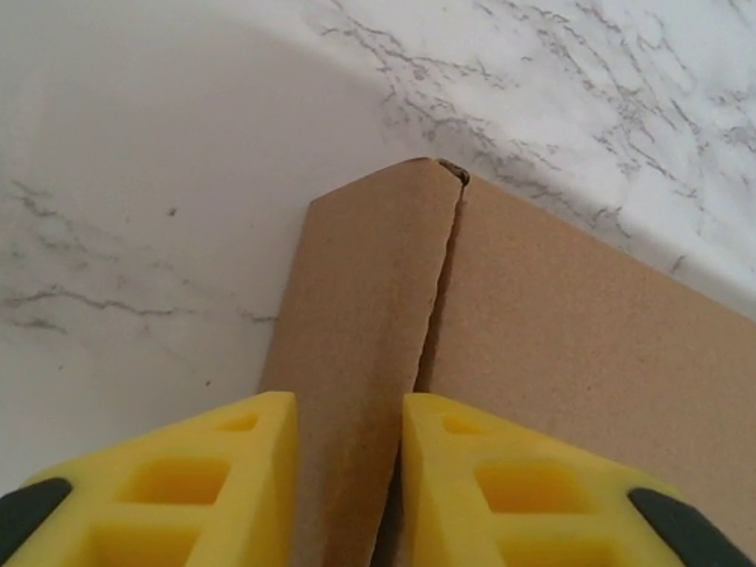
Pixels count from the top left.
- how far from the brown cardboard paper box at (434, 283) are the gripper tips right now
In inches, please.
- Roughly 1.1 inches.
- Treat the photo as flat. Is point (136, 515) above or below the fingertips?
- Below.
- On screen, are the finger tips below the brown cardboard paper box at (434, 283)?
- Yes.
